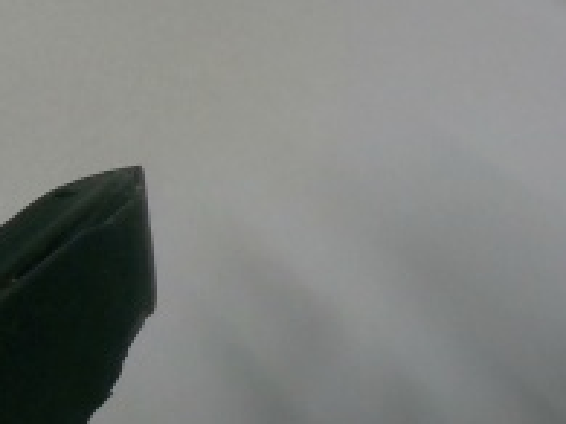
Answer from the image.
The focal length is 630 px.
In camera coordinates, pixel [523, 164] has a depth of 16.2 cm.
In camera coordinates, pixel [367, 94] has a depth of 18.8 cm.
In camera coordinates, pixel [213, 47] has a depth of 21.3 cm.
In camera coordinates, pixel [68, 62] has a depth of 22.2 cm.
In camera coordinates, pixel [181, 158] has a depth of 18.7 cm.
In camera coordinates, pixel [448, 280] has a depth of 14.7 cm.
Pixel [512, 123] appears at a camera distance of 17.0 cm.
